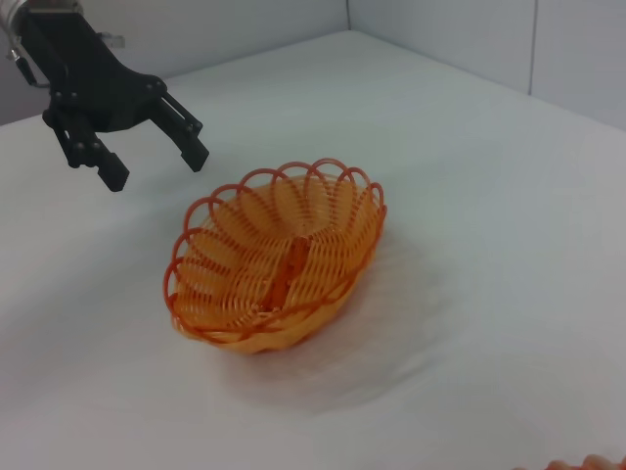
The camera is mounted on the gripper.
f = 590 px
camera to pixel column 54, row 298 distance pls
~426 millimetres
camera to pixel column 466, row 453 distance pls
~277 millimetres
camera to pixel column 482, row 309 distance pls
~355 millimetres
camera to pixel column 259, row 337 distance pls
~316 millimetres
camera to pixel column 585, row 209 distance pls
~427 millimetres
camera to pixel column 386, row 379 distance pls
~320 millimetres
